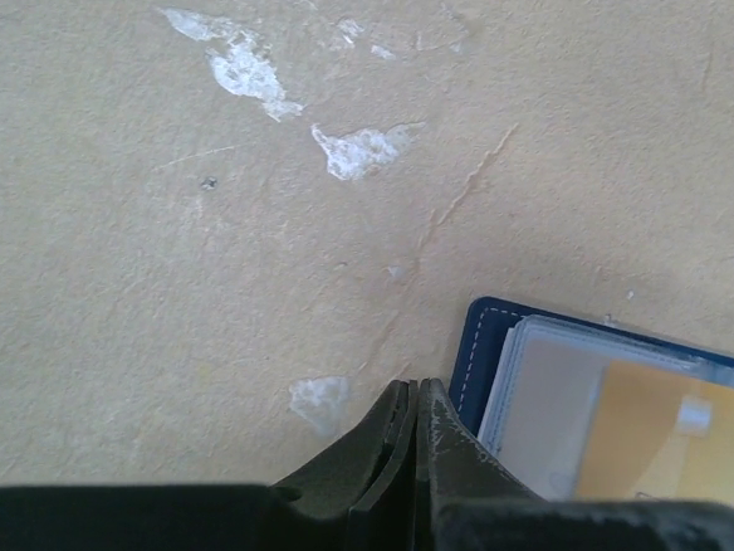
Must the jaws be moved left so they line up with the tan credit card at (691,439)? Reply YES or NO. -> NO
